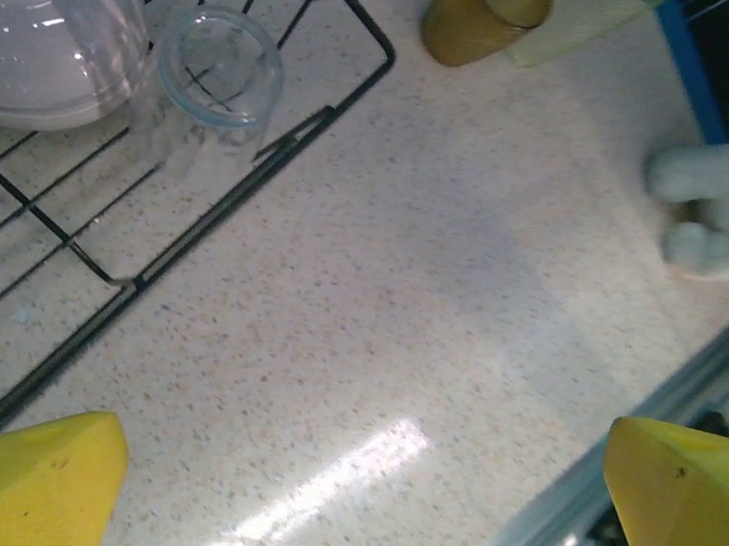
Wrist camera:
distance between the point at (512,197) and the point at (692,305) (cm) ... 24.9
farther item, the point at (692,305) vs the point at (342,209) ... point at (692,305)
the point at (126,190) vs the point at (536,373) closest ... point at (126,190)
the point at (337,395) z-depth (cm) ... 32.3
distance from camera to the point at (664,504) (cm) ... 7.7
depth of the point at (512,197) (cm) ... 40.5
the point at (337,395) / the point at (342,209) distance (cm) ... 12.8
